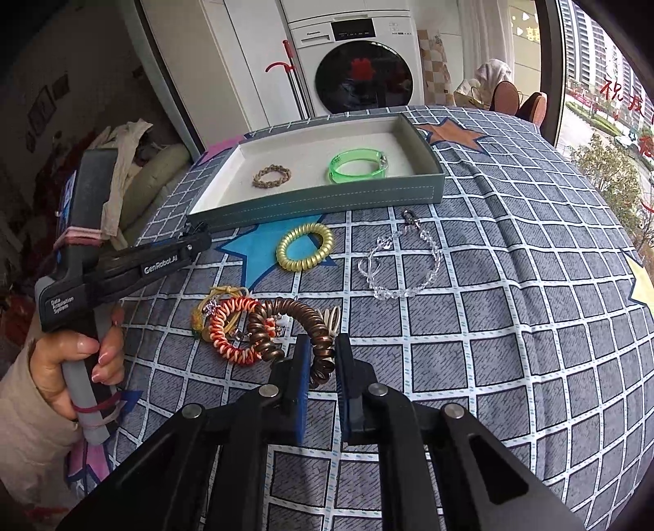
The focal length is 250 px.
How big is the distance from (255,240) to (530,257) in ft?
0.891

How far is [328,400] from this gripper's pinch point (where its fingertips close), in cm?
4.6

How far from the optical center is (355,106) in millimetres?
1067

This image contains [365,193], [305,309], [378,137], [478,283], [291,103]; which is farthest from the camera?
[291,103]

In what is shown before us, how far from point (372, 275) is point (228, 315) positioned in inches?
4.76

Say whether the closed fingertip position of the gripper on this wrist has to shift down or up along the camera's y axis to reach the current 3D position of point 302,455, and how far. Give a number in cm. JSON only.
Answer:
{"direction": "down", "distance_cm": 7.2}

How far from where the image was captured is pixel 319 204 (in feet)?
0.804

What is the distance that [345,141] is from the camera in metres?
0.353

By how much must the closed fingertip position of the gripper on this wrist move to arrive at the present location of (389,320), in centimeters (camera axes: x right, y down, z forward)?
(4.8, -0.7, 4.2)

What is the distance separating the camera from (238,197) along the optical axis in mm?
317

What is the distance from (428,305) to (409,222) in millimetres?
89

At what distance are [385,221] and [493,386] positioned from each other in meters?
0.171

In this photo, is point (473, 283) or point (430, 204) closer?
point (473, 283)

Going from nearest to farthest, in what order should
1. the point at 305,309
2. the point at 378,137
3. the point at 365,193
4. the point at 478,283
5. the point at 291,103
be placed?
the point at 305,309, the point at 478,283, the point at 365,193, the point at 378,137, the point at 291,103

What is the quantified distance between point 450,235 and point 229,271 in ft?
0.696

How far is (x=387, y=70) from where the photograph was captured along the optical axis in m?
0.881

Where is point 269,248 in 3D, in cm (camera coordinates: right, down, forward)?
(-5.0, -3.0, 24.3)

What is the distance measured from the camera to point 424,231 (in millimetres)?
209

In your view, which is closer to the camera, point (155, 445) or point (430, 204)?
point (155, 445)

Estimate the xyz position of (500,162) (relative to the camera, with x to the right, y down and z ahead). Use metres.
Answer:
(0.251, -0.163, 0.256)

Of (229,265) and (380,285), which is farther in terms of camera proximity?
(229,265)

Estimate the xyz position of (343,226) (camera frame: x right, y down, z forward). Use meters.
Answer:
(0.023, -0.051, 0.239)

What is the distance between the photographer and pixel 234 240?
0.875ft

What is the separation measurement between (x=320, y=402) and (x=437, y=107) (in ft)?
1.845

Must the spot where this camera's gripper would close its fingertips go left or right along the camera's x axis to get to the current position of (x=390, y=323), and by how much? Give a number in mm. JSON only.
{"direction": "right", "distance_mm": 49}

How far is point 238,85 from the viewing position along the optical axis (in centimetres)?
81.5

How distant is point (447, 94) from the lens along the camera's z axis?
0.963 metres
